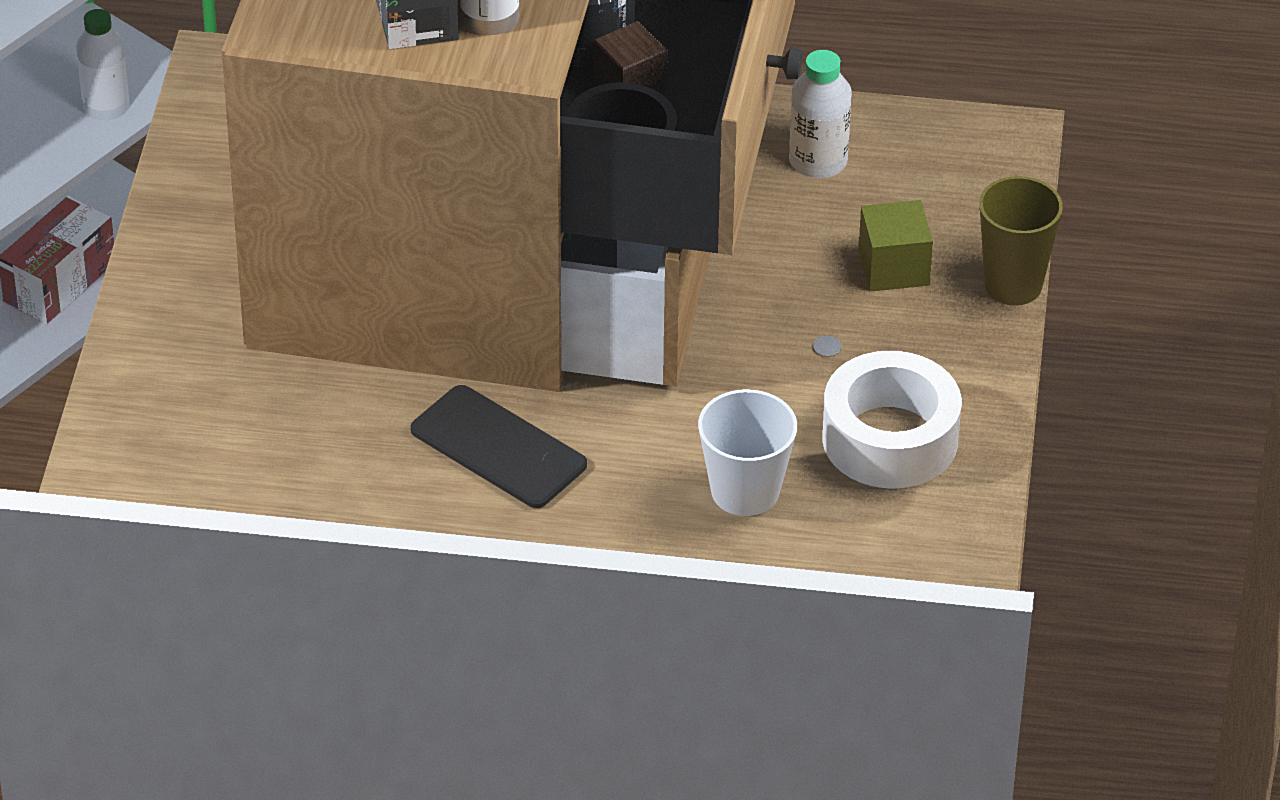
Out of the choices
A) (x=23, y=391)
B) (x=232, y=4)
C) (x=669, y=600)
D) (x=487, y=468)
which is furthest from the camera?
(x=232, y=4)

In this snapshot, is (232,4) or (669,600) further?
(232,4)

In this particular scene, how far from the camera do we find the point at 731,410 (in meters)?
3.763

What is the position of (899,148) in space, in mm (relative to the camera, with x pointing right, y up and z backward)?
(233, 226, -4082)

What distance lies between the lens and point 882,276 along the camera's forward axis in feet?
12.932

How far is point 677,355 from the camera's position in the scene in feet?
12.556

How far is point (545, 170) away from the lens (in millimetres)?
3683

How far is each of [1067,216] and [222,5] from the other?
3.571 ft

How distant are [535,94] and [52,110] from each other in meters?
1.598

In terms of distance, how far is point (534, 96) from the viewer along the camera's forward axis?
3.628 meters

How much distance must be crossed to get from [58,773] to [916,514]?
2.438 ft

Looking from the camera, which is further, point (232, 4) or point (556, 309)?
point (232, 4)

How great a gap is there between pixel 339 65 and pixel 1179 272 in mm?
1881

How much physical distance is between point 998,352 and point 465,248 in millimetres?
480

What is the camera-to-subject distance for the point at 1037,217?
3.932 m

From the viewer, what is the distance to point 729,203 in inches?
145.34

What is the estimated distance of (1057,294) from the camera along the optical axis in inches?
208.11

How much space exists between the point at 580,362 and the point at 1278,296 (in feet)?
5.371

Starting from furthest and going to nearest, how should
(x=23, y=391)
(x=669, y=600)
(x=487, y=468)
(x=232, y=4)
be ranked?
(x=232, y=4) > (x=23, y=391) > (x=487, y=468) > (x=669, y=600)

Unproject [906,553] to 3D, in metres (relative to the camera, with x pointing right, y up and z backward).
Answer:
(0.219, -0.126, -3.737)

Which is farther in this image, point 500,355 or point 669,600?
point 500,355

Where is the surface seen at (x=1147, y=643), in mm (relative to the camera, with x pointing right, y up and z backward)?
(548, -263, -4909)

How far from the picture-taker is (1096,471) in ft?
16.692
